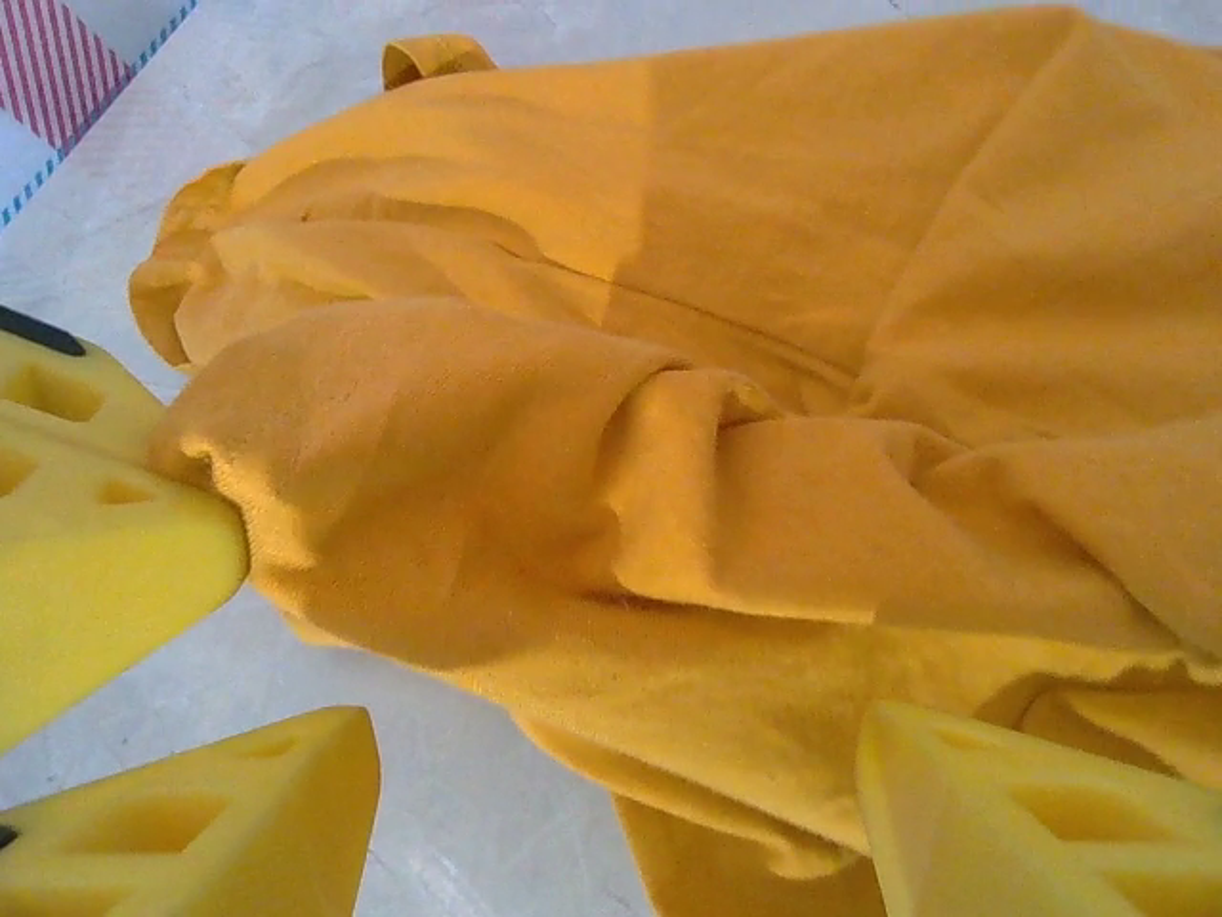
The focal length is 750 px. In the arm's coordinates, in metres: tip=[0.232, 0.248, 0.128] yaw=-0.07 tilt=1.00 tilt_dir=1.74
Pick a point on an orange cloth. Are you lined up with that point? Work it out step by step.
Orange cloth: at (701, 402)
Where the gripper would land if lowered vertically: (699, 776)
Error right in the picture ≈ 0.015 m
Error up in the picture ≈ 0.045 m
Picture right, in the arm's axes = (cos(yaw), sin(yaw)) = (cos(-0.07), sin(-0.07)) = (0.998, -0.070)
Picture up, in the arm's axes = (-sin(yaw), cos(yaw)) = (0.070, 0.998)
Move = error right * picture right + error up * picture up = 0.015 * (0.998, -0.070) + 0.045 * (0.070, 0.998) = (0.018, 0.044) m
Target = tip + move = (0.232, 0.248) + (0.018, 0.044) = (0.250, 0.292) m
Distance to move = sqrt(0.018^2 + 0.044^2) = 0.048 m
Lined up (within 0.02 m)? 0.048 >= 0.02, so no
